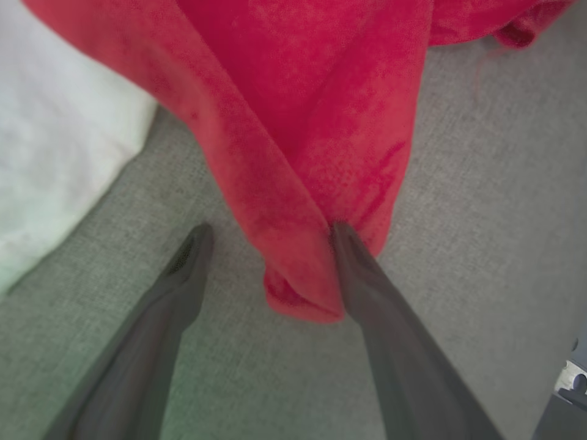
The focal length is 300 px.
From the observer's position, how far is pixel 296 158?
9.7 cm

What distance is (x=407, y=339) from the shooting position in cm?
6.4

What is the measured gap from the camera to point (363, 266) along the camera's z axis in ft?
0.274

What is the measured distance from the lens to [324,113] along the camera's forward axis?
97 millimetres

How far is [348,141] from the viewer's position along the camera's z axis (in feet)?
0.321

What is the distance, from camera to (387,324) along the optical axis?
0.226 ft

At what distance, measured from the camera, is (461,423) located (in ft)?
0.167
